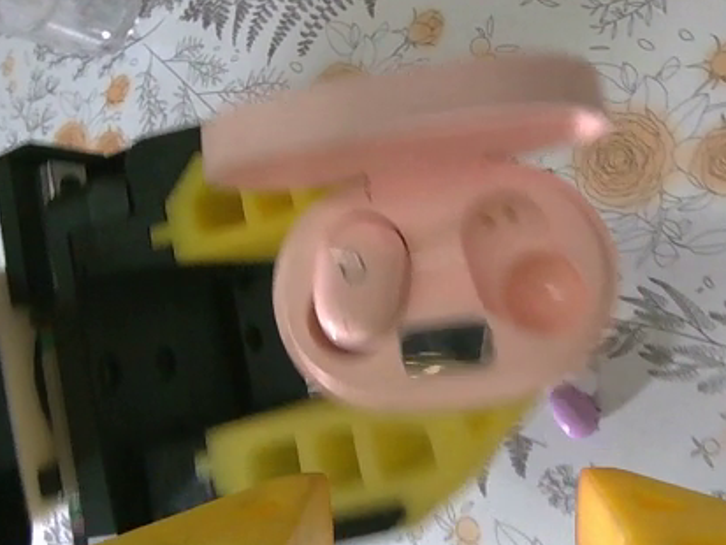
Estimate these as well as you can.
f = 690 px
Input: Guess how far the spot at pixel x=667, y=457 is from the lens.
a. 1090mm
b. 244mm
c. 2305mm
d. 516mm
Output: b
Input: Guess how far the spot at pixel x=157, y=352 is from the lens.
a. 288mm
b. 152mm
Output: b
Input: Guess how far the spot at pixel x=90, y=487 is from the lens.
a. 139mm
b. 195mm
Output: a
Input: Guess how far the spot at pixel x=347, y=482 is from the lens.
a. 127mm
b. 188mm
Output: a
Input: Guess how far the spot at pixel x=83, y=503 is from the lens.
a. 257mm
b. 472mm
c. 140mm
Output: c
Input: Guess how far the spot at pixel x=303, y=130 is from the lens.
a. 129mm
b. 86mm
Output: b
